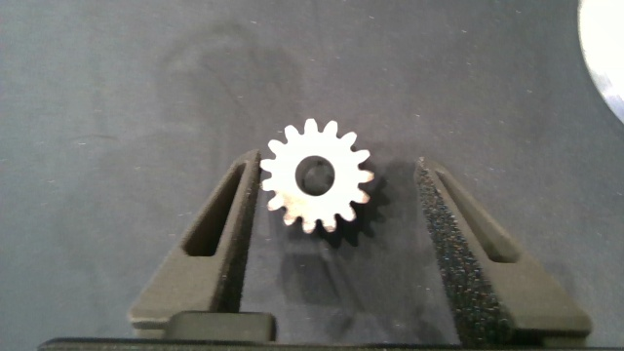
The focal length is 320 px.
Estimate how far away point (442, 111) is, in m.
0.14
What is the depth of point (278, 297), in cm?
13.7
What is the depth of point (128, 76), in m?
0.15
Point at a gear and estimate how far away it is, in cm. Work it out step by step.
Position in the image: (315, 149)
Edges: (271, 177), (372, 173)
Apparent size = sqrt((372 - 271)**2 + (177 - 173)**2) = 101 px
Physical size ~ 3.6 cm
Depth = focal length * physical size / apparent size = 320 * 3.6 / 101 = 11.4 cm
